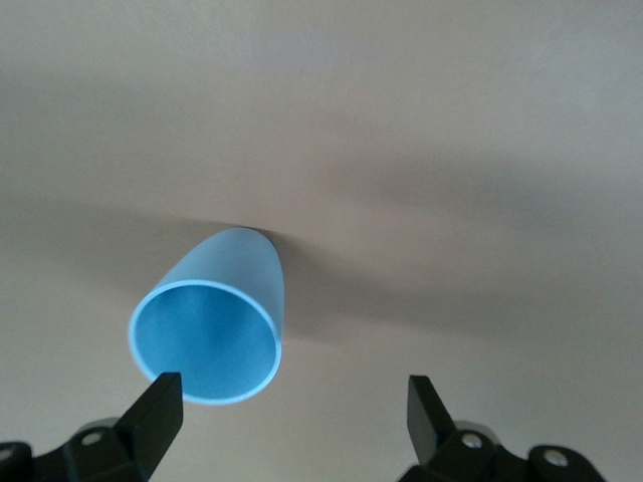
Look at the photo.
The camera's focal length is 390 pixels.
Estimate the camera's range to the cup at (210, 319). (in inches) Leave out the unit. 10.5
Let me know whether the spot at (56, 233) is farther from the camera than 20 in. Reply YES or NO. NO
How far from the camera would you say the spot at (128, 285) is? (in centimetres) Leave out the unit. 30.8
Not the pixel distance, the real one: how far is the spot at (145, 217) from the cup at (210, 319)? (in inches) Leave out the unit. 3.6
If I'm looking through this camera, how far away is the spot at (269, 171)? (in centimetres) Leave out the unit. 26.7
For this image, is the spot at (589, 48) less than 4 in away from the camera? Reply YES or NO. NO
